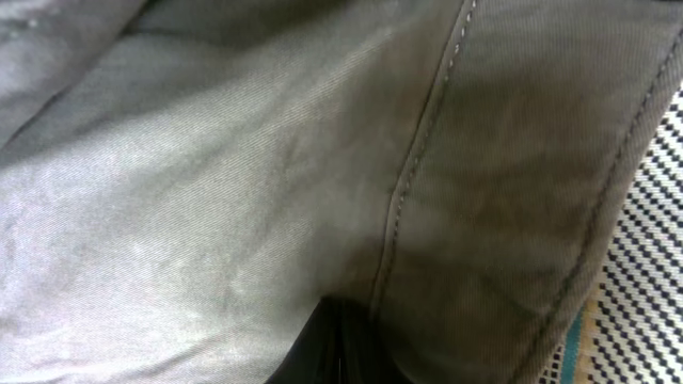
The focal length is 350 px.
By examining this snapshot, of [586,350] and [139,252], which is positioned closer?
[586,350]

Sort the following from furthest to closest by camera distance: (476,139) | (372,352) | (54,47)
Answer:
(54,47) > (476,139) > (372,352)

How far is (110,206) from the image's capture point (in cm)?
11.7

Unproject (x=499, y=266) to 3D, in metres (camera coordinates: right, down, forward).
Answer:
(0.040, 0.019, 0.086)

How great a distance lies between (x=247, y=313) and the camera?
0.340ft

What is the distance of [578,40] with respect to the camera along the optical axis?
0.08m

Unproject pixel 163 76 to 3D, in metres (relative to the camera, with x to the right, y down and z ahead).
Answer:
(-0.054, -0.035, 0.106)

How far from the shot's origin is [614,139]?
0.08 m

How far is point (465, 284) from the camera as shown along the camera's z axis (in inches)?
3.48

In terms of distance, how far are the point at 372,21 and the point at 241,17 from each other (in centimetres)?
3.8

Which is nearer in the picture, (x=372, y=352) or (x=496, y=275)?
(x=372, y=352)

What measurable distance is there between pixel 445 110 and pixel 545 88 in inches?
0.92

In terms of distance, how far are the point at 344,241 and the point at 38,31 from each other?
0.12m

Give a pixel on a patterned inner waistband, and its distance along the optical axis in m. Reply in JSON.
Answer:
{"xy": [630, 288], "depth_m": 0.078}

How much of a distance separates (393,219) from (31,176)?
12.8 centimetres

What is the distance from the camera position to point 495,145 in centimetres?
8.4

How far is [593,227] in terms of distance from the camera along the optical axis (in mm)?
79

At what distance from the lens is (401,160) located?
0.09 meters
